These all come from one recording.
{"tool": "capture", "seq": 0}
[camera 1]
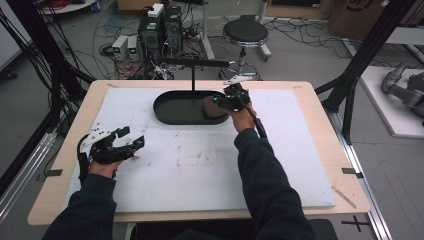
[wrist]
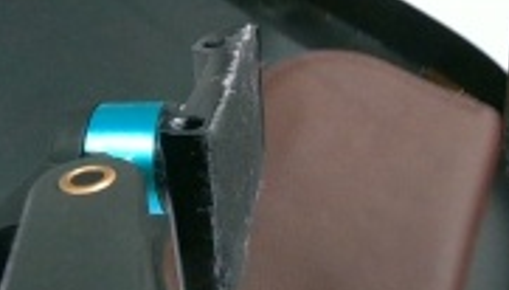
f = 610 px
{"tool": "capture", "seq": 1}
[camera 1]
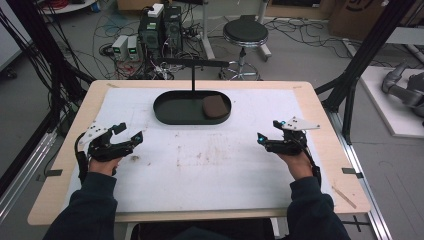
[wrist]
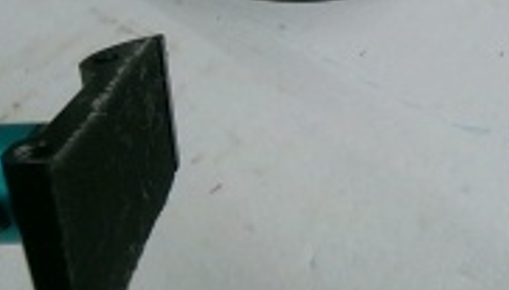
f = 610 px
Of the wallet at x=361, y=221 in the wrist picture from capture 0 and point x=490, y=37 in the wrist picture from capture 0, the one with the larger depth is point x=490, y=37 in the wrist picture from capture 0.
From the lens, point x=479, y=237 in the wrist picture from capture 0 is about 0.187 metres away.
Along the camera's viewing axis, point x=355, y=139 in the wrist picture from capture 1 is 0.223 metres out.
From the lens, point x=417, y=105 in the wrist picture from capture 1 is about 0.233 metres away.
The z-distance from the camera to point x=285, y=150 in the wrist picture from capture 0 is 0.187 metres.
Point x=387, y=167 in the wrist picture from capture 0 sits 0.182 metres from the camera.
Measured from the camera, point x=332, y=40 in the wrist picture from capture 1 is 0.259 metres away.
